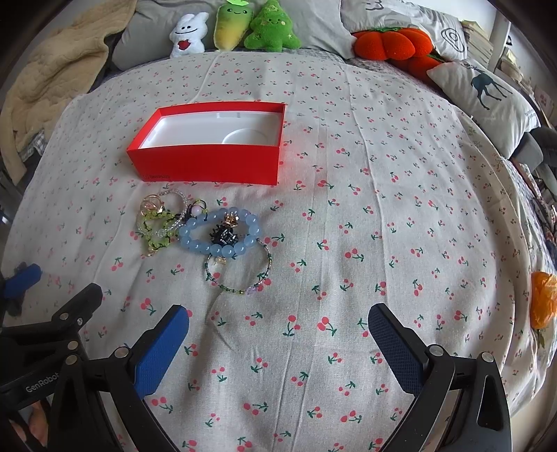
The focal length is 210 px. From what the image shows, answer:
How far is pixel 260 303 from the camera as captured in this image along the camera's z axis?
171 mm

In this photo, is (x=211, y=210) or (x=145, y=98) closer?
(x=211, y=210)

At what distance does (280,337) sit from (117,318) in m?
0.152

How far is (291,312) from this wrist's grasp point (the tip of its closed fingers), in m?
0.043

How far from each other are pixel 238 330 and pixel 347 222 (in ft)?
0.478

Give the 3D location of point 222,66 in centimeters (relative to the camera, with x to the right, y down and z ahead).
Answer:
(-12.3, -38.4, 32.9)

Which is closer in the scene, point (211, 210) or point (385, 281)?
point (385, 281)

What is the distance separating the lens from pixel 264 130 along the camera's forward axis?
0.221m

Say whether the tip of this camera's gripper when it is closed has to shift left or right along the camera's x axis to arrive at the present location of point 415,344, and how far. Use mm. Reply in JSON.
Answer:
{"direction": "right", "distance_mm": 53}

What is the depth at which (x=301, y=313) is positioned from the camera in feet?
0.548

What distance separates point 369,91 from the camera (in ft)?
1.112

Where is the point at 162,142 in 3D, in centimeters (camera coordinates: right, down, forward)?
(-14.6, -12.8, 21.5)

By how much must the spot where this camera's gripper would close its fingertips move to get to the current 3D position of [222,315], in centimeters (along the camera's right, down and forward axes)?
(-4.7, 2.1, 3.3)

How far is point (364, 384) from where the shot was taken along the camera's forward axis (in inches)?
5.45

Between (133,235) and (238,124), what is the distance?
0.576ft

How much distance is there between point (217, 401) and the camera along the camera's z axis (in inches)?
4.95

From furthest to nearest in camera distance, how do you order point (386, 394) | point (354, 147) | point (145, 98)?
point (145, 98) > point (354, 147) > point (386, 394)

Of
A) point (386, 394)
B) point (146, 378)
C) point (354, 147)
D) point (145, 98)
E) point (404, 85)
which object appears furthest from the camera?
point (404, 85)

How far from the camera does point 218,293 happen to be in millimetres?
175

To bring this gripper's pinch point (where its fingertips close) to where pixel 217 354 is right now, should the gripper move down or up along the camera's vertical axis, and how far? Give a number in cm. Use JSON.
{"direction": "down", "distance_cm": 4.7}

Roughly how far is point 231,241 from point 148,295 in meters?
0.094

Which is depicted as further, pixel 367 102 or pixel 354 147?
pixel 367 102

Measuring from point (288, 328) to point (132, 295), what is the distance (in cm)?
14.6

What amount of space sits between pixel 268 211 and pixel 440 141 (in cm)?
39.7

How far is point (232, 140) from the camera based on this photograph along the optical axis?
0.720ft

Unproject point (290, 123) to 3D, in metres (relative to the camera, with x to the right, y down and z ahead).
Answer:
(0.016, -0.176, 0.276)

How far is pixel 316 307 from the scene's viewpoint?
171 millimetres
